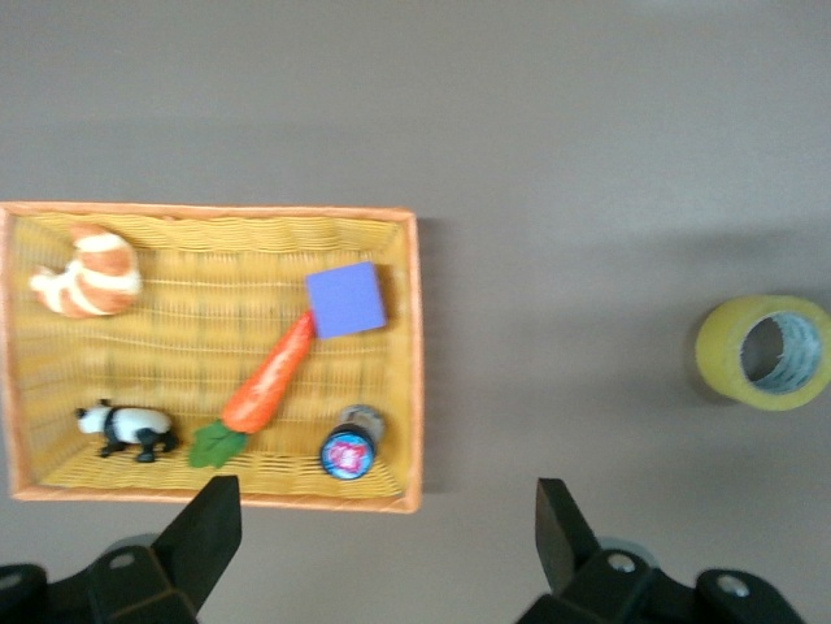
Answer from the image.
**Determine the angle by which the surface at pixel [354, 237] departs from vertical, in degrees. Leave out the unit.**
26

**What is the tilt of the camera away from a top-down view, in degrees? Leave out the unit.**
4

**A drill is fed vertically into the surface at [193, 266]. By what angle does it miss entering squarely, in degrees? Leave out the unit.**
1

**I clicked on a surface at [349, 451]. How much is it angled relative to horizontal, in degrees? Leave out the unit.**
0

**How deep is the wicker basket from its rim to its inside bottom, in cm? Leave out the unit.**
6.7

